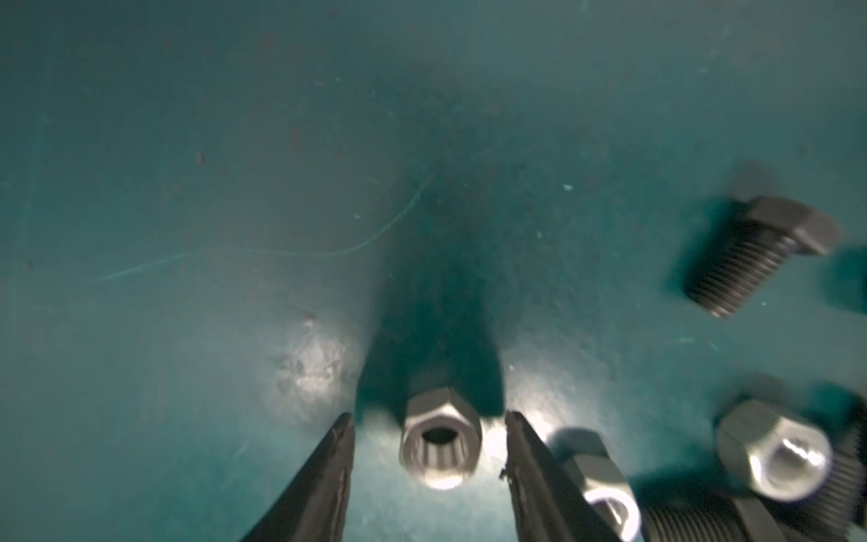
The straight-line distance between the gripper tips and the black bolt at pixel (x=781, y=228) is 11.0 centimeters.
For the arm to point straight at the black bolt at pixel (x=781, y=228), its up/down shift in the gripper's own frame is 6.0 centimeters up.
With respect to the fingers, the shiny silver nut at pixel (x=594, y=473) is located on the right.
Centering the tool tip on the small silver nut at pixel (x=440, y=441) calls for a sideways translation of 0.4 centimeters to the right.
